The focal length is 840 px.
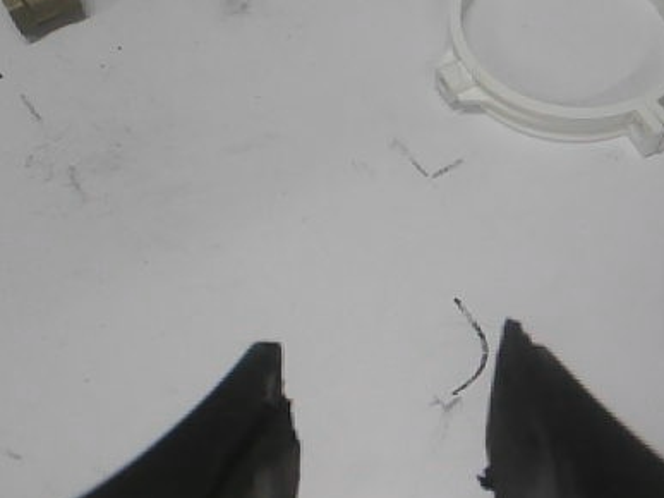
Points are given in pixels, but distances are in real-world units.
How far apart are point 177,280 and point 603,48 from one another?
23.5cm

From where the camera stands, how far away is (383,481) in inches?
12.95

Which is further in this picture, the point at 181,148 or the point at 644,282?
the point at 181,148

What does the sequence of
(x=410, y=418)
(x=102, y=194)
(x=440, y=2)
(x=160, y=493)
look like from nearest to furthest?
(x=160, y=493)
(x=410, y=418)
(x=102, y=194)
(x=440, y=2)

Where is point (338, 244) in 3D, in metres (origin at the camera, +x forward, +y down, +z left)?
(0.375, -0.002, -0.003)

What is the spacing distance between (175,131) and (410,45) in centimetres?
12.4

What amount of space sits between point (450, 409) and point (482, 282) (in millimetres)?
57

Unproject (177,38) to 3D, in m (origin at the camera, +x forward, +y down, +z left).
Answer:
(0.435, -0.108, 0.079)

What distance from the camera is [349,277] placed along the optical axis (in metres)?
0.368

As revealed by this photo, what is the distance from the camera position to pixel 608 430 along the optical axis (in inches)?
3.68

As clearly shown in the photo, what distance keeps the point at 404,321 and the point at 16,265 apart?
0.173m

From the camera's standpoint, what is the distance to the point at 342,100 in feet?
1.342

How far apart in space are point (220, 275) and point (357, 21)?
154mm

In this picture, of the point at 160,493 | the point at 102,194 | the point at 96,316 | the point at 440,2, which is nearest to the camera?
the point at 160,493

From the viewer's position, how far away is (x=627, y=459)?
0.087 metres

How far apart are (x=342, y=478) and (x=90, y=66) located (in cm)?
24.1

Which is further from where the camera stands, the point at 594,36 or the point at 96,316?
the point at 594,36

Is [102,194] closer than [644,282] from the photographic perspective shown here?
No

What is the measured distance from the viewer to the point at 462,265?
366mm

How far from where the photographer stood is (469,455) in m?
0.330

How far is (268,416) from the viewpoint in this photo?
0.338ft

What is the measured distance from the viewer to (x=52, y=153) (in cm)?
41.0

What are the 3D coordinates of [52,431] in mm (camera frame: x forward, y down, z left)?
(350, 72, 110)
